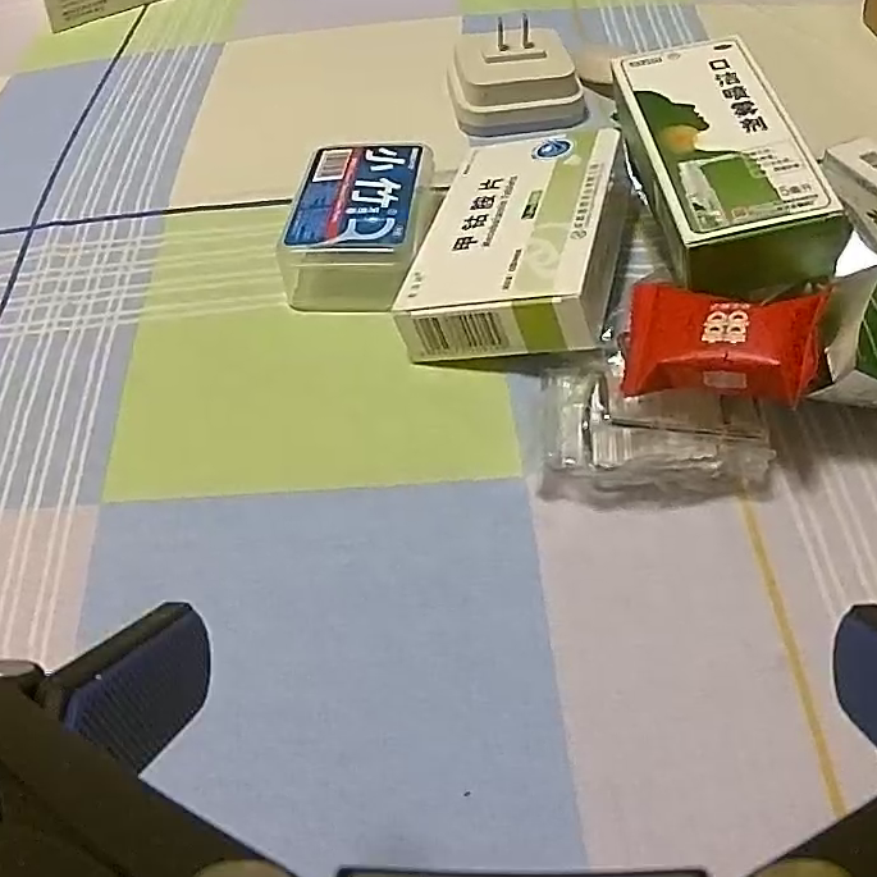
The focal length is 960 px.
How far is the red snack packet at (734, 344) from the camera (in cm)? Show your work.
Physical size ≈ 6.1 cm
Edges: (629, 338), (819, 350)
Size in pixels = √((819 - 629)² + (350 - 338)²) = 190 px
Distance from the camera = focal length · physical size / size in pixels = 960 · 6.1 / 190 = 30.8 cm
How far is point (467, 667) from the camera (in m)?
0.267
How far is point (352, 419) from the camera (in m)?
0.334
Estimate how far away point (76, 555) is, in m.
0.292
